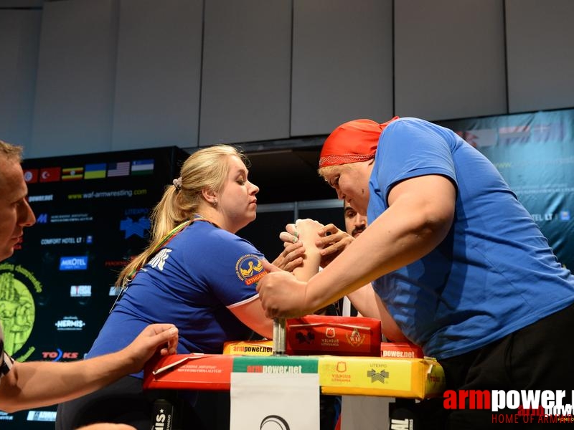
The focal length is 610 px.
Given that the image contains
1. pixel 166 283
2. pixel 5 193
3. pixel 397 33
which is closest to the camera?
pixel 5 193

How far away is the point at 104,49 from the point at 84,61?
20cm

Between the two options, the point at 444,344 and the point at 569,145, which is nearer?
the point at 444,344

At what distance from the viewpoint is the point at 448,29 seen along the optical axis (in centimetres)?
438

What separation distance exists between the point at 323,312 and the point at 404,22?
9.72 ft

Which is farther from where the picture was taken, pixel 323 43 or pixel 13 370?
pixel 323 43

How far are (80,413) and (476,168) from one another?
3.44ft

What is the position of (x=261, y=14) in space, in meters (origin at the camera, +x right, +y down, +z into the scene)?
(-0.20, -1.60, 4.92)

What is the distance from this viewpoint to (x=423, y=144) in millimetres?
1138

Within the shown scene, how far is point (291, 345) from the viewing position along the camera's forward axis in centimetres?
132

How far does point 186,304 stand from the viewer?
1.61 m

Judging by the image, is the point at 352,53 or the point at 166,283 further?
the point at 352,53

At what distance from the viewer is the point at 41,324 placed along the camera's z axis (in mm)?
4660

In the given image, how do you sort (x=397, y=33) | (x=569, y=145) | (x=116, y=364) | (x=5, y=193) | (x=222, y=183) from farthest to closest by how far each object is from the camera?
1. (x=397, y=33)
2. (x=569, y=145)
3. (x=222, y=183)
4. (x=116, y=364)
5. (x=5, y=193)

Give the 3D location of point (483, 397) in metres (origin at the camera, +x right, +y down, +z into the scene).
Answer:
(0.34, 0.31, 1.04)

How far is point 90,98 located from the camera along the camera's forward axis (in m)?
5.33

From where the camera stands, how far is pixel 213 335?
163 centimetres

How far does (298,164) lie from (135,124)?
1.39 meters

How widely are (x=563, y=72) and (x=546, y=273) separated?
11.3ft

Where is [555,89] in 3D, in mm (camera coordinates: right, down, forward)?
(1784, -836, 4060)

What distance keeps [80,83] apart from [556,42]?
3819 millimetres

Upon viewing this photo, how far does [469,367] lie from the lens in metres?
1.10

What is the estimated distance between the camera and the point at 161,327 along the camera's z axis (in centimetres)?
138
